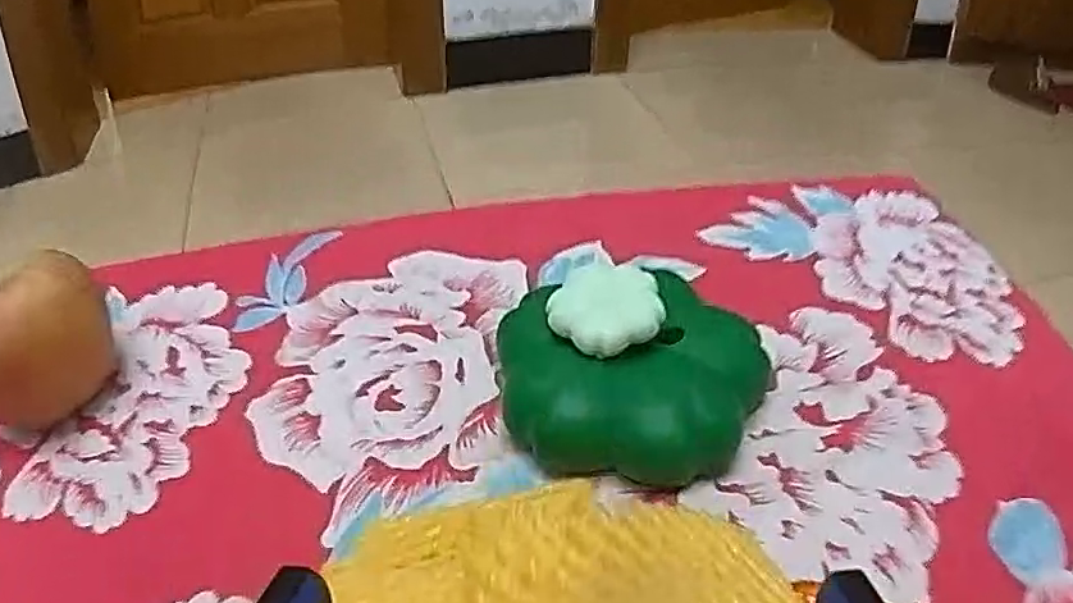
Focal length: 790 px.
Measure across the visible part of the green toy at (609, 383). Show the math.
Physical size ≈ 9.3 cm
Endpoints: (501, 392), (771, 370)
Size in pixels = √((771 − 501)² + (392 − 370)²) = 271 px
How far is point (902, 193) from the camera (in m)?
0.40
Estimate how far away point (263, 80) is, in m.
1.79
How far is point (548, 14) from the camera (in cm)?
169.0
